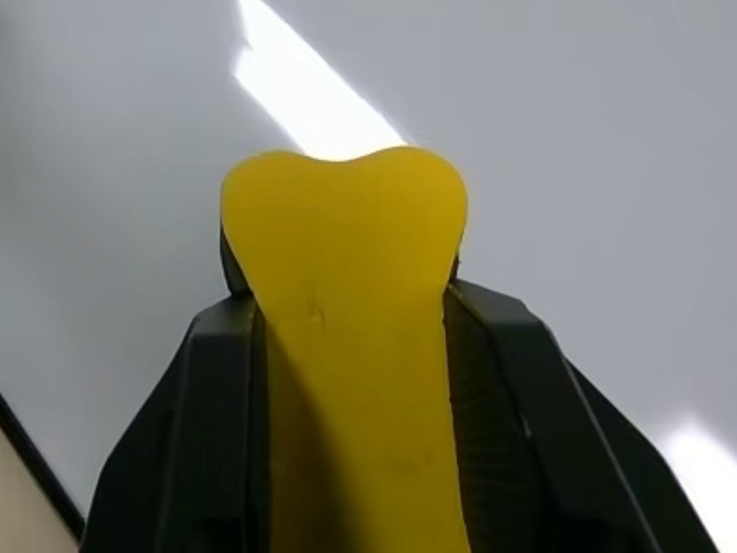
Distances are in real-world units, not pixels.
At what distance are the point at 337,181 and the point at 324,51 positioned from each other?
0.267 ft

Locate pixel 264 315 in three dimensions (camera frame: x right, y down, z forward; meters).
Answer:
(-0.013, 0.005, 0.093)

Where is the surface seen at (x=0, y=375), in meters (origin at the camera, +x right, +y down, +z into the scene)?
(-0.088, 0.024, 0.170)

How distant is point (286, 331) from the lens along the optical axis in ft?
0.30

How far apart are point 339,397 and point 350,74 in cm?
10.1

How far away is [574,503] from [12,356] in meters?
0.15

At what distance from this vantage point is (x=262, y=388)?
8.3cm

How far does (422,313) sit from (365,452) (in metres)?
0.02

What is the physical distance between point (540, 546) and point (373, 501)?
2.5 cm

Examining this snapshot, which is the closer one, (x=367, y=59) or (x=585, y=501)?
(x=585, y=501)

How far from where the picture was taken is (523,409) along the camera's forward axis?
7.3cm

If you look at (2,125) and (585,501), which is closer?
(585,501)

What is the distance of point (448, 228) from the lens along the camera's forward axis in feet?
0.33

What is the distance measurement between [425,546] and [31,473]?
11.7 centimetres

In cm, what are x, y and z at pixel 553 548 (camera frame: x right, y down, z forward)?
(1.6, 2.3, 6.7)

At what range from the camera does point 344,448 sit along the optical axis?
0.09 metres

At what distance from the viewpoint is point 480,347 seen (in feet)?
0.28

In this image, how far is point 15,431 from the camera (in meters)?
0.17

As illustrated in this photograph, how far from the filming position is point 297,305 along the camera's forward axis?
0.09 meters

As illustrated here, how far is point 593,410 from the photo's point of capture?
0.245 feet
